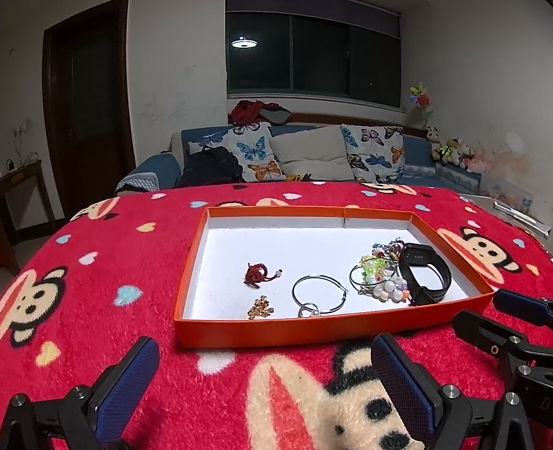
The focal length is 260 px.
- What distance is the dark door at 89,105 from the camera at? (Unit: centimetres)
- Approx. 164.9 centimetres.
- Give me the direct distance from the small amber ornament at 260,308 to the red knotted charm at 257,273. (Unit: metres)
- Approx. 0.036 metres.
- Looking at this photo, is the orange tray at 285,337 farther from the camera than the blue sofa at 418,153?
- No.
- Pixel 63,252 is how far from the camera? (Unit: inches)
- Approx. 11.3 inches.
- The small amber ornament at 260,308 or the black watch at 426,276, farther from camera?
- The black watch.
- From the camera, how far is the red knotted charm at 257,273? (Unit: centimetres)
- Approx. 22.9 centimetres.
